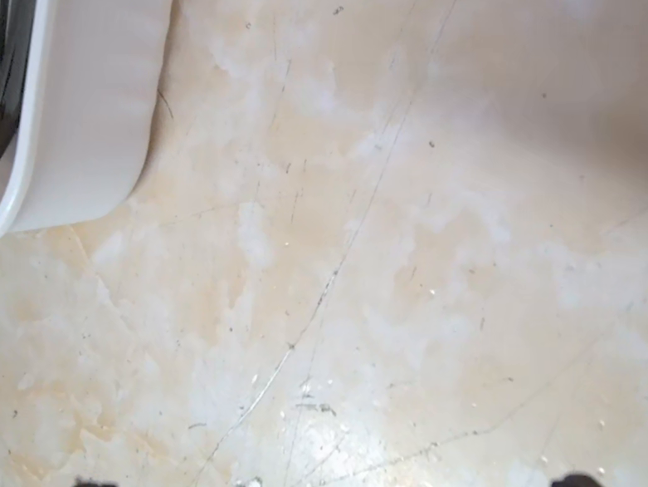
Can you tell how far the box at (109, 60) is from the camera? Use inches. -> 8.2 in
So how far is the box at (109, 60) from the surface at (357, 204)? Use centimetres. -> 10.7 cm
